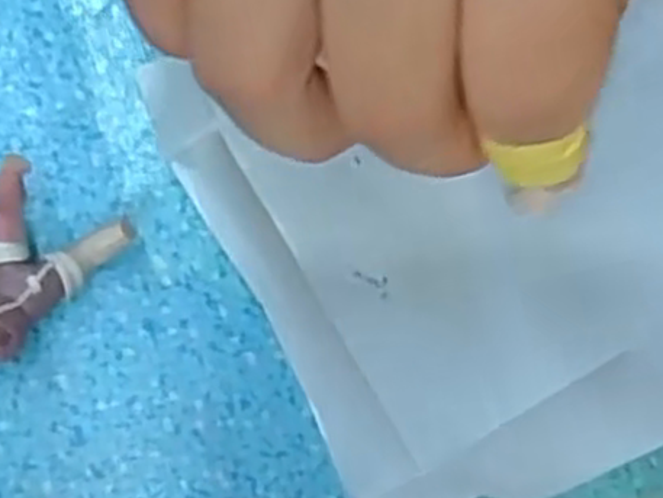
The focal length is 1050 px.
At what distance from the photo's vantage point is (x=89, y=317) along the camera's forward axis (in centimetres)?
20.9

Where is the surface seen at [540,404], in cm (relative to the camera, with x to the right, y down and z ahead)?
(4.1, 3.1, 21.0)

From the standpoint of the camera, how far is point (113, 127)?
219 mm

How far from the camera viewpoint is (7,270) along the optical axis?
0.199 meters

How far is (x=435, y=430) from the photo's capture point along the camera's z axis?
0.208 meters

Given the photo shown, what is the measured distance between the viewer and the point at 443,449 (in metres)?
0.206

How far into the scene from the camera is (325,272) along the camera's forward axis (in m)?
0.214

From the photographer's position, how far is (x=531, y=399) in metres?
0.210

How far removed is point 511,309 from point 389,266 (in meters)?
0.026

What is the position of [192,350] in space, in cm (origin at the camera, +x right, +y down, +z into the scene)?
(-2.8, 2.0, 20.9)

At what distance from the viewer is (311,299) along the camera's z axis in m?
0.212

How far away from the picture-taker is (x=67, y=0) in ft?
0.740

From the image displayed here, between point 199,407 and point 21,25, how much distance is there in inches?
3.53

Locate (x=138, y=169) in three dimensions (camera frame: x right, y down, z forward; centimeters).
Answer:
(-4.0, -1.6, 21.7)

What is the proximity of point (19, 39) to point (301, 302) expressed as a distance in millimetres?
82
